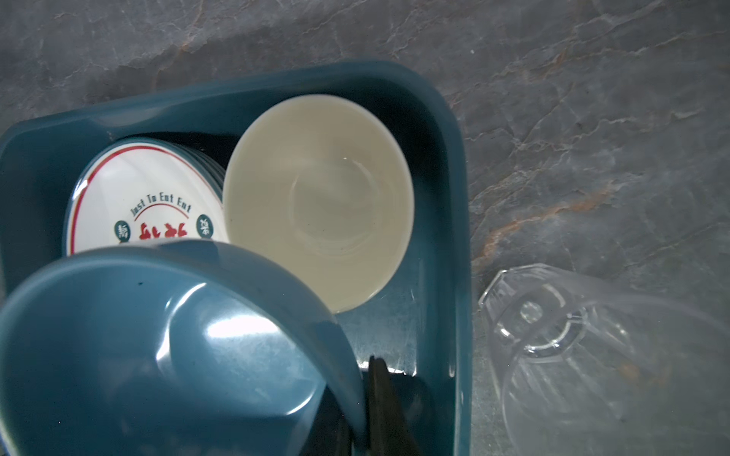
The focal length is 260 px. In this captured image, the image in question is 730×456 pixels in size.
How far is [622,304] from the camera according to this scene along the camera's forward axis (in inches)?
6.49

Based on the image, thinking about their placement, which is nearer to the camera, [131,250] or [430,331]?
[131,250]

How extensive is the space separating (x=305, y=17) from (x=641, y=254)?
11.11 inches

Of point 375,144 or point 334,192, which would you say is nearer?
point 375,144

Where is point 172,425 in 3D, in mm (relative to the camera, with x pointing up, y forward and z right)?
(-79, 108, -78)

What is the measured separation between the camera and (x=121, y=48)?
0.25 meters

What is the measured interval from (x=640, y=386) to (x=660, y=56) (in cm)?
19.3

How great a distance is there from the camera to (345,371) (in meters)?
0.07

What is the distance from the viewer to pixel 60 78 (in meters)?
0.28

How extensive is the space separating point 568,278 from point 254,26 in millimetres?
299

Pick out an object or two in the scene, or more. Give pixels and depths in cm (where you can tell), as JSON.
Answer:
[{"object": "clear glass", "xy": [592, 355]}, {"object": "cream bowl", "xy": [318, 201], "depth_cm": 18.5}]

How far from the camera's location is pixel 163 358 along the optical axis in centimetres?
11.1

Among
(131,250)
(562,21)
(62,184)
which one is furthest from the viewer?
(62,184)

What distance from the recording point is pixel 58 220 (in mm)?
232

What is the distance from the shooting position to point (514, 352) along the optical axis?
7.21 inches

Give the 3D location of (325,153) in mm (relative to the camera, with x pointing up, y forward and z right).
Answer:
(47, 175, -22)

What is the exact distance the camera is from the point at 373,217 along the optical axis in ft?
0.58

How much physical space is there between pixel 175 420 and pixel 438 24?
0.853ft
